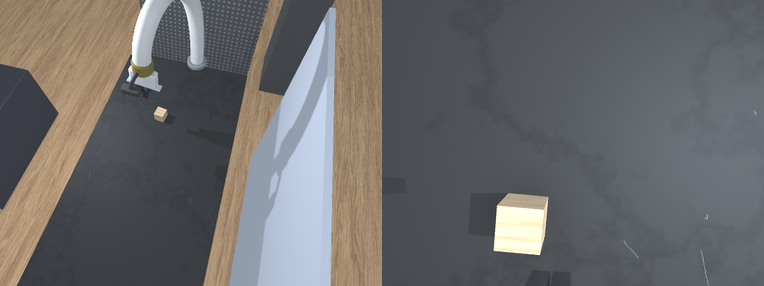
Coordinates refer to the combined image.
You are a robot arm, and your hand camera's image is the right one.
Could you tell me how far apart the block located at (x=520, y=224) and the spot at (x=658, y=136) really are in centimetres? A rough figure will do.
15 cm.
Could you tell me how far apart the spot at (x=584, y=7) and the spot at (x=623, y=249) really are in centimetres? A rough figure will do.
24 cm.
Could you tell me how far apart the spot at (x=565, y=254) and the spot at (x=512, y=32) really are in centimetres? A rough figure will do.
23 cm.
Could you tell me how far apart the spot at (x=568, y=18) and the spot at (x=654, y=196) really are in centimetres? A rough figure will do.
19 cm.
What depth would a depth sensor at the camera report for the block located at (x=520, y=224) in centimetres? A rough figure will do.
22 cm.
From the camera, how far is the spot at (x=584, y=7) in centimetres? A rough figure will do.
24 cm.
